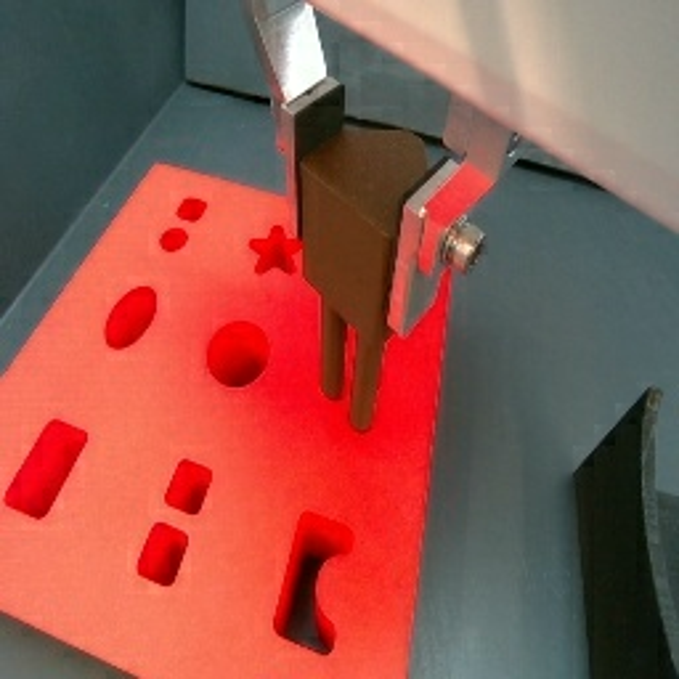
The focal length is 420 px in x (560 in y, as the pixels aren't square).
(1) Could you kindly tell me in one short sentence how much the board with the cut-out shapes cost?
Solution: I can't tell what the board cost from a photo.
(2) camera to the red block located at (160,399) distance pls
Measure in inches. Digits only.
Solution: 8.6
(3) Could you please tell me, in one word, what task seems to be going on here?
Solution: Insertion
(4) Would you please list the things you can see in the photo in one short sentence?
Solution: I can see a metal gripper holding a brown two-pronged piece, a red board with shaped holes, a dark curved object and a grey surface.
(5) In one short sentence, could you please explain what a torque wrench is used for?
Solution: A torque wrench is used to tighten bolts or nuts to a specific torque.
